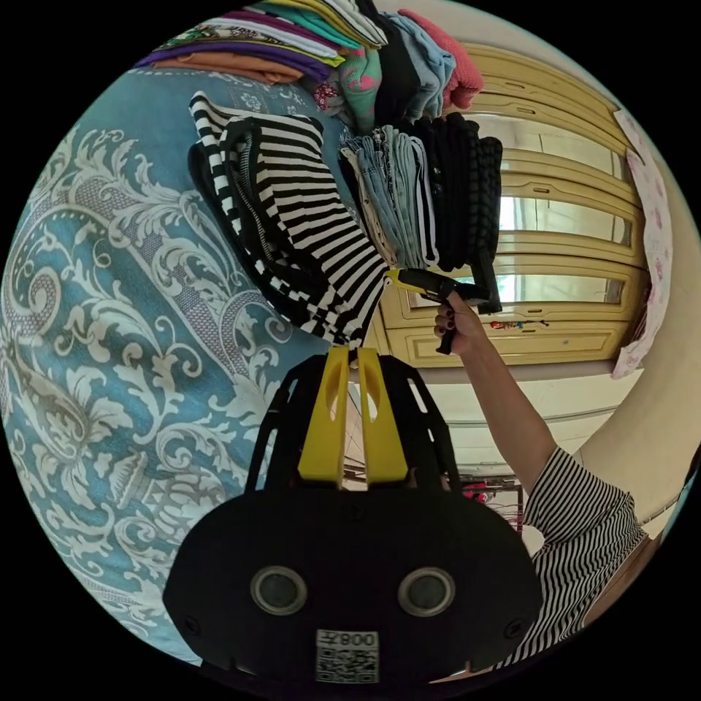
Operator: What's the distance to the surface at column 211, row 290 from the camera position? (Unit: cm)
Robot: Roughly 14.7cm.
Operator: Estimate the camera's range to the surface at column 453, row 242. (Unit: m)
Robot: Roughly 0.465m from the viewpoint.
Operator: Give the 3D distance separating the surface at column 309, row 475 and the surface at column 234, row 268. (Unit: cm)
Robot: They're about 19.2cm apart.
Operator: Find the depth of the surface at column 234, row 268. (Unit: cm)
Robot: Its depth is about 16.9cm.
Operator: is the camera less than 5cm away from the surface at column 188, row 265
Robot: Nope.
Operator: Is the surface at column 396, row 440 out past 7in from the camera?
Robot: Nope.
